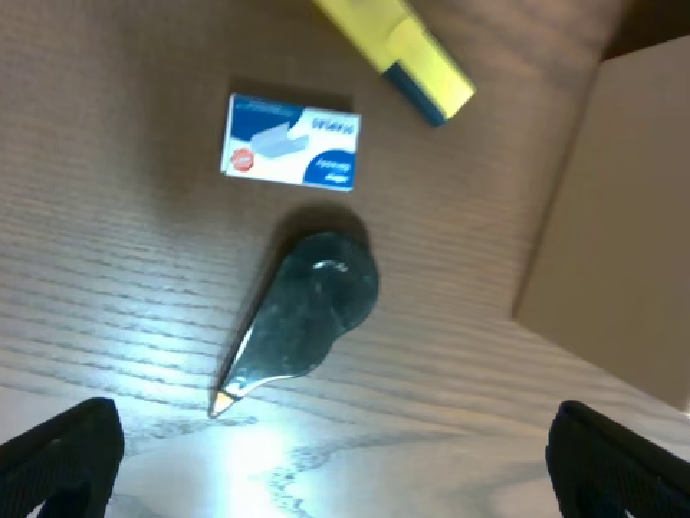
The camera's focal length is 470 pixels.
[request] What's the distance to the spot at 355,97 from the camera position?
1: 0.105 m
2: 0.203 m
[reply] 2: 0.203 m
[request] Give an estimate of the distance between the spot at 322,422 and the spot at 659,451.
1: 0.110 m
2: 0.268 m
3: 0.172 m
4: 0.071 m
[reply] 3: 0.172 m
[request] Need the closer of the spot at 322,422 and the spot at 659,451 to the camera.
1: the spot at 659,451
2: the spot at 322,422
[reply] 1: the spot at 659,451
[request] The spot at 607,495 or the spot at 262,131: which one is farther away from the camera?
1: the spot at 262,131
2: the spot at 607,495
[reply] 1: the spot at 262,131
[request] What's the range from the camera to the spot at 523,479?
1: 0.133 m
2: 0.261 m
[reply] 2: 0.261 m
